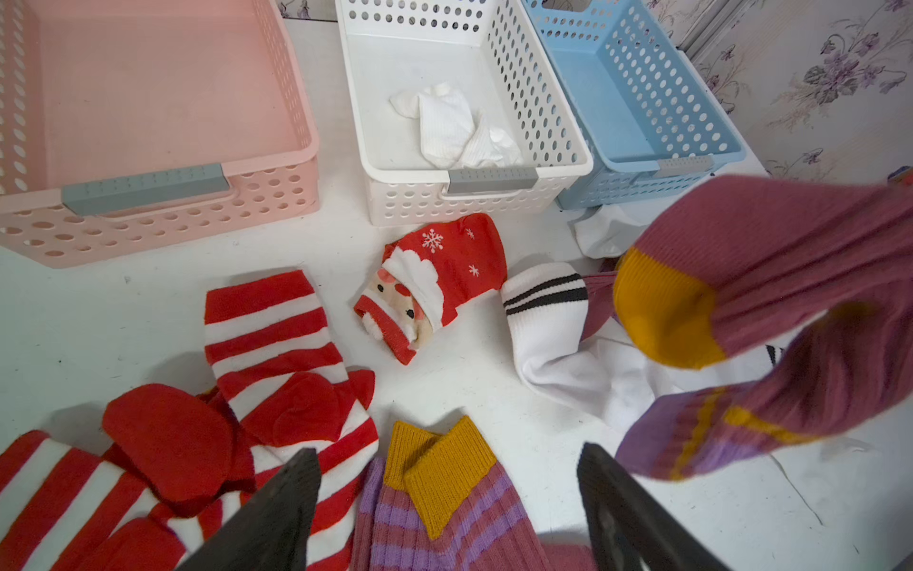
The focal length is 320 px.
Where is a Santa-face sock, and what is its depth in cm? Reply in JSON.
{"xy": [445, 264], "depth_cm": 30.1}
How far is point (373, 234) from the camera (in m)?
0.310
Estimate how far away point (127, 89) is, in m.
0.303
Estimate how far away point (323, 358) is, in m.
0.245
